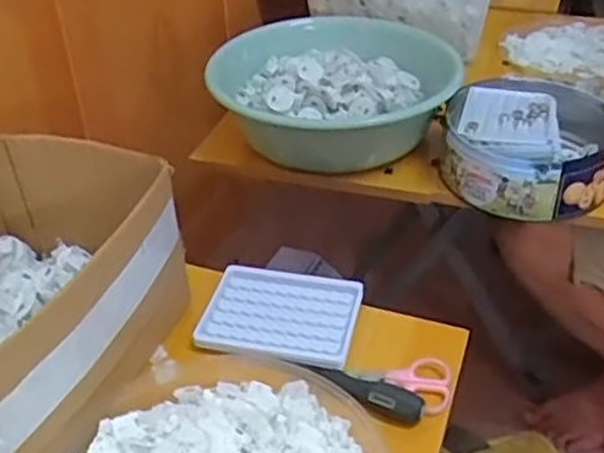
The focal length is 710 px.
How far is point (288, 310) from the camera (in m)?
0.621
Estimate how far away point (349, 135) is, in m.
0.817
